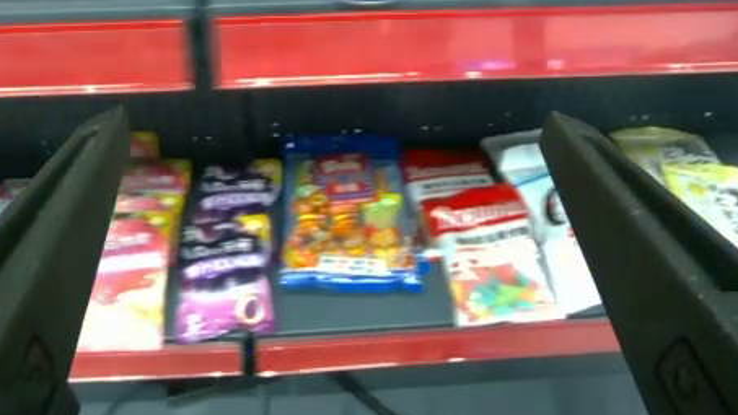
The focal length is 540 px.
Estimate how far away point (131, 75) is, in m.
0.309
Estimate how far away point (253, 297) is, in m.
0.609
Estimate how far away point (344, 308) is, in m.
0.610
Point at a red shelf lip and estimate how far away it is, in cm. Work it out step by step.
Position in the image: (670, 38)
Opposite edges: (517, 9), (519, 77)
Size in the image = √((519 − 517)² + (77 − 9)²) = 68 px
True size ≈ 4.0 cm
Depth = focal length × true size / size in the image = 540 × 4.0 / 68 = 31.8 cm
